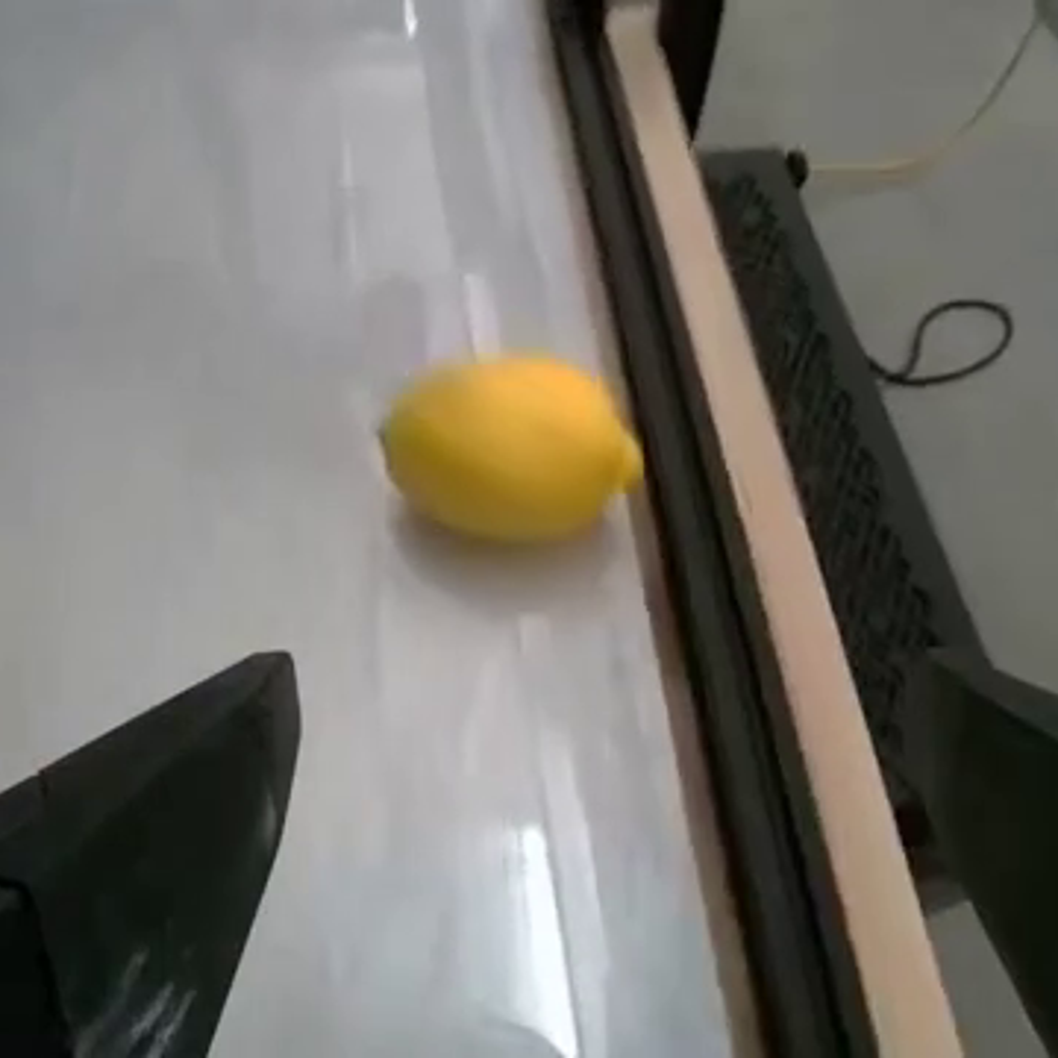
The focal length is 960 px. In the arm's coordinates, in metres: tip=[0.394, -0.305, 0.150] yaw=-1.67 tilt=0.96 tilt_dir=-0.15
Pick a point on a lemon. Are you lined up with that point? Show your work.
Lemon: pixel (512, 454)
Spot straight below the gripper: (514, 952)
Error right in the picture: about -0.004 m
Error up in the picture: about 0.111 m
Picture right, in the arm's axes = (cos(yaw), sin(yaw)) = (cos(-1.67), sin(-1.67)) = (-0.099, -0.995)
Picture up, in the arm's axes = (-sin(yaw), cos(yaw)) = (0.995, -0.099)
Move = error right * picture right + error up * picture up = -0.004 * (-0.099, -0.995) + 0.111 * (0.995, -0.099) = (0.111, -0.007) m
New position = tip + move = (0.394, -0.305) + (0.111, -0.007) = (0.505, -0.312) m
Distance to move = sqrt(0.111^2 + (-0.007)^2) = 0.111 m
Lined up (within 0.02 m)? 0.111 >= 0.02, so no
